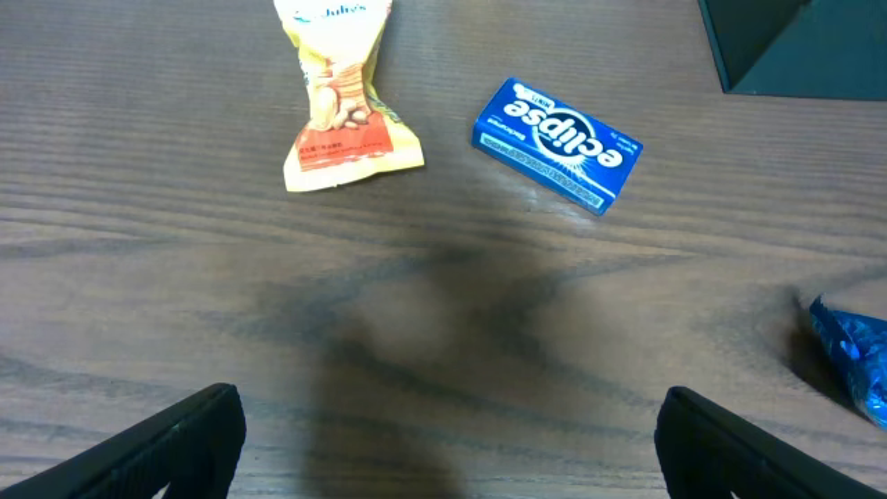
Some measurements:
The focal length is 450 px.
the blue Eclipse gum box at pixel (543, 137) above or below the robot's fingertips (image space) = above
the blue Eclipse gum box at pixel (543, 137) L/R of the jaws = right
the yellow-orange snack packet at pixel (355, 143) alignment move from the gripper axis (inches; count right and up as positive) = [-1.7, 1.0]
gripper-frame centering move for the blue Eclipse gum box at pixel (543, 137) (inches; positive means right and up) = [1.8, 1.0]
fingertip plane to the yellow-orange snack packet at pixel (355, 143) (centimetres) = 14.0
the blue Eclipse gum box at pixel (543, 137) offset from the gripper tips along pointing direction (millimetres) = 147
